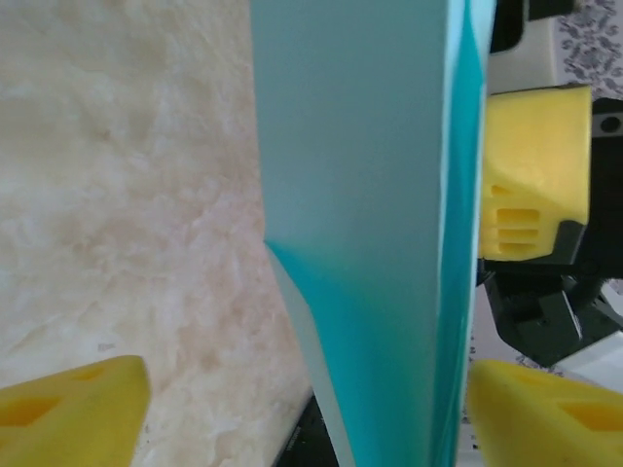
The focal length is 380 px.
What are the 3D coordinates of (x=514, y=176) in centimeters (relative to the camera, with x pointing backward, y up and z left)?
(-8.8, 1.4, -4.8)

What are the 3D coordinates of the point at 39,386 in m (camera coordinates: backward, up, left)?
(-0.074, -0.029, 0.052)

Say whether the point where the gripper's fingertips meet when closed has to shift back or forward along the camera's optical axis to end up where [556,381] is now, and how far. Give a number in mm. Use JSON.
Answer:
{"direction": "back", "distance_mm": 17}

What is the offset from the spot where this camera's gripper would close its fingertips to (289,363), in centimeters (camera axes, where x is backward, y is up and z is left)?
(-41.5, -13.4, 2.2)

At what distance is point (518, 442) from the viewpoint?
0.073 meters

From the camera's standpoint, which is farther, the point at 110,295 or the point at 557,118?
the point at 110,295

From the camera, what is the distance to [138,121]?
0.319m

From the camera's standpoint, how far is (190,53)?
41.4 centimetres

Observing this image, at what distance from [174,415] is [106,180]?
0.188 metres

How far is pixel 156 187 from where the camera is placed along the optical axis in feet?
1.069

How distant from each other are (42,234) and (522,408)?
25.2cm

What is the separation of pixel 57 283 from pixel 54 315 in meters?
0.019

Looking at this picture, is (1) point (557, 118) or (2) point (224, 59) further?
(2) point (224, 59)

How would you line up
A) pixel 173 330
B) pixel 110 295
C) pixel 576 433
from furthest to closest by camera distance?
pixel 173 330 → pixel 110 295 → pixel 576 433

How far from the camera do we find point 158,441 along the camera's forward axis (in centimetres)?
27.9

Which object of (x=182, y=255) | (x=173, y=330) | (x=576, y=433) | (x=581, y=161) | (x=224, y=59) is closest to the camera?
(x=576, y=433)

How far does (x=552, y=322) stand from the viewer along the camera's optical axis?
224mm

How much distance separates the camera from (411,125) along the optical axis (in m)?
0.075

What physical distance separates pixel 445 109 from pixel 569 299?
8.03 inches

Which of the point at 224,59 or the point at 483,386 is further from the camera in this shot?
the point at 224,59

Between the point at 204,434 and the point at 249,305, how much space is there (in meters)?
0.145

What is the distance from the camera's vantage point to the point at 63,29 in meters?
0.264

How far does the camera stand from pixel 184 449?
302 mm

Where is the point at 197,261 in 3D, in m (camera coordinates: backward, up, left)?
(-0.361, -0.023, 0.102)

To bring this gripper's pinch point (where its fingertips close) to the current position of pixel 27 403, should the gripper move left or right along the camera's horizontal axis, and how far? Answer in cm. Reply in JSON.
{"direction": "left", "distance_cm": 5.3}

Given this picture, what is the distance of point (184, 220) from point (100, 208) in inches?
3.62

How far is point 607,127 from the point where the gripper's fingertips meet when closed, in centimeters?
13.1
